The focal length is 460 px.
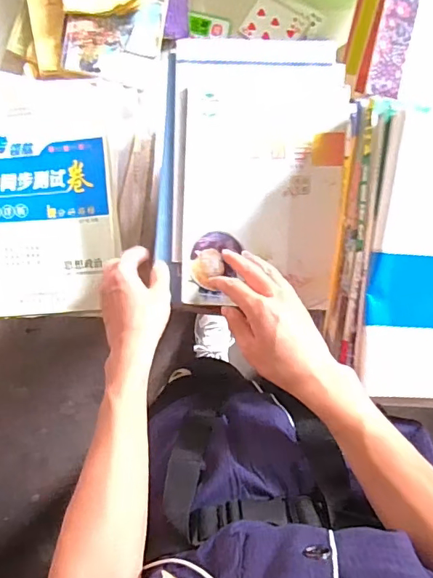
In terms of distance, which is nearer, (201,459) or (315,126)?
(201,459)

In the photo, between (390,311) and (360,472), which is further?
(390,311)

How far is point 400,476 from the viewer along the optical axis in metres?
0.353

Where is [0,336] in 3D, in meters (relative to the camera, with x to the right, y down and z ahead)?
(-0.622, 0.141, 1.332)

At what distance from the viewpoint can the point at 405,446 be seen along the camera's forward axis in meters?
0.373

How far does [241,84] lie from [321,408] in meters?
0.378

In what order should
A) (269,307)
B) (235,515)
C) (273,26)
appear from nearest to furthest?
(235,515) < (269,307) < (273,26)

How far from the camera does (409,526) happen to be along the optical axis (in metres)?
0.343

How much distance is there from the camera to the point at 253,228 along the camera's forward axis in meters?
0.556

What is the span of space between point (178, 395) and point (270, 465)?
259 millimetres

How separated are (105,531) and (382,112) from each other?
46.0 centimetres

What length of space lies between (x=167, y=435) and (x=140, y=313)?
0.139m

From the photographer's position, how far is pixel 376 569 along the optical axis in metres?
0.261

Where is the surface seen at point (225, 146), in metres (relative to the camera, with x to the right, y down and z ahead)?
(0.011, -0.163, 0.555)

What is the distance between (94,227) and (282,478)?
1.290 ft

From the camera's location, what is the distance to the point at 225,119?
21.82 inches

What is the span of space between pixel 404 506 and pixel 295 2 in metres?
0.703

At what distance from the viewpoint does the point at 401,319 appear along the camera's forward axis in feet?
1.536

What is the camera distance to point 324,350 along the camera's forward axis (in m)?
0.437

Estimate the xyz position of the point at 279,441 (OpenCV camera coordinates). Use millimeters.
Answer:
(62, 151, 442)

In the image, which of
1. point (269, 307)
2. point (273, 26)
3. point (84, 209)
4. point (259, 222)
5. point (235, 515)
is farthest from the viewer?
point (273, 26)

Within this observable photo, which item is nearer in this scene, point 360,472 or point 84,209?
point 360,472

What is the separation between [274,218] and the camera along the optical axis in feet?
1.821
